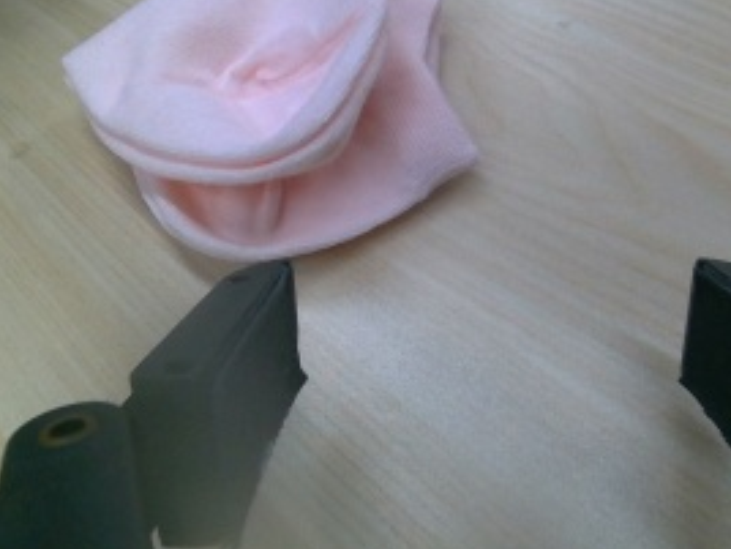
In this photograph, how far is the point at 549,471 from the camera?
106mm

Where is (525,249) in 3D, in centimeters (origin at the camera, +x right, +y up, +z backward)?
(3.6, 0.6, -12.9)

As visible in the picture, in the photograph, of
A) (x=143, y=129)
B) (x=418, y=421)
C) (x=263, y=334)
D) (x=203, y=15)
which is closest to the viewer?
(x=263, y=334)

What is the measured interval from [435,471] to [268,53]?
114 mm

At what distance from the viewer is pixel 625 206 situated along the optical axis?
5.10 inches

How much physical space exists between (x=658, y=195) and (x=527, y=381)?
5.5 cm

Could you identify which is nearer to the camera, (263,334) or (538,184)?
(263,334)

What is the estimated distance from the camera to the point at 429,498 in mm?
108

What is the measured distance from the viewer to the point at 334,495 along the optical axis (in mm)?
113

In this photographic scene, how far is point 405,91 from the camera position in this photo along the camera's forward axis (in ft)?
0.467

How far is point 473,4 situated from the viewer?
0.177m

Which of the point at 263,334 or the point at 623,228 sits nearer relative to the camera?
the point at 263,334

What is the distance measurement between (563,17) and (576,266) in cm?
8.6

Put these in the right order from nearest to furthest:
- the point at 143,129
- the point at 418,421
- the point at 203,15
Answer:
the point at 418,421 → the point at 143,129 → the point at 203,15

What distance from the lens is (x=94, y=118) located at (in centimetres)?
14.9

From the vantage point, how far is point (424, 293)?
12.9 centimetres

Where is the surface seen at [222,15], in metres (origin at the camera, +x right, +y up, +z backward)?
(-0.037, 0.069, -0.160)

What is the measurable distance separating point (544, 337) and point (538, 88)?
0.073 meters

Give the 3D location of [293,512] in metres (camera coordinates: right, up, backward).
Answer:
(-0.013, -0.044, -0.113)

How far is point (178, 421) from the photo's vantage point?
6.9cm

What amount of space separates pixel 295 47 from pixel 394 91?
31 mm

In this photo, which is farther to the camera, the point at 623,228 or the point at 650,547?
the point at 623,228

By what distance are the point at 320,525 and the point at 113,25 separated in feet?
0.448
